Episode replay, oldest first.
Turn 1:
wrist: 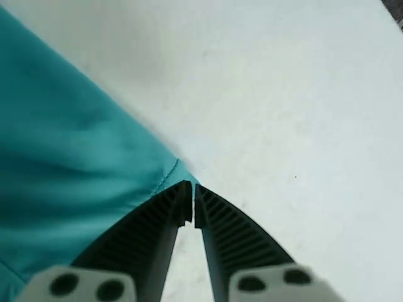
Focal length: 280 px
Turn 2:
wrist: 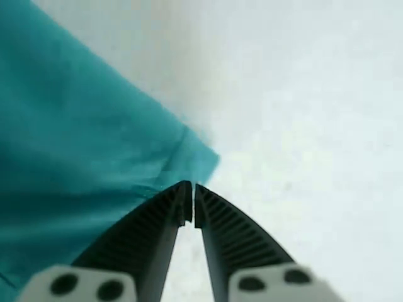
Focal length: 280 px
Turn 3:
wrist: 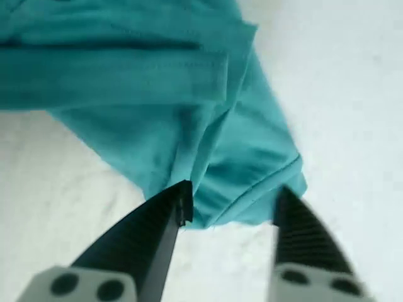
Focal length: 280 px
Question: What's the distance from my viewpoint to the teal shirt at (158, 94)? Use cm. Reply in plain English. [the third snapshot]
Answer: The teal shirt at (158, 94) has a depth from the camera of 15.3 cm.

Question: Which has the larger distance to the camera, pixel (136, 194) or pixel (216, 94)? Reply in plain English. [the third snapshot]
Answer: When pixel (136, 194) and pixel (216, 94) are compared by camera distance, the farther is pixel (136, 194).

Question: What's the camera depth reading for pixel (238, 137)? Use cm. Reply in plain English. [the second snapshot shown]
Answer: The distance from the camera to pixel (238, 137) comes out to 16.2 cm.

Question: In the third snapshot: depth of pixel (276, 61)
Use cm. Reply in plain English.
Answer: The z-distance from the camera to pixel (276, 61) is 17.3 cm.

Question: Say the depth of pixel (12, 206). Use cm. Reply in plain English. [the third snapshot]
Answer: Pixel (12, 206) appears at a camera distance of 17.2 cm.

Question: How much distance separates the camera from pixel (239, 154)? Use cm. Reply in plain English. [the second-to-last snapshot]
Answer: Pixel (239, 154) sits 16.5 cm from the camera.

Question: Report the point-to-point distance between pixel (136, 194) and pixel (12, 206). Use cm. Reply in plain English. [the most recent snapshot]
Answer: A straight line from pixel (136, 194) to pixel (12, 206) would be 7.3 cm long.

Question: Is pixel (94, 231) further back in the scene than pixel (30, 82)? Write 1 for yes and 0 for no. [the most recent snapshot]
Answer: 1

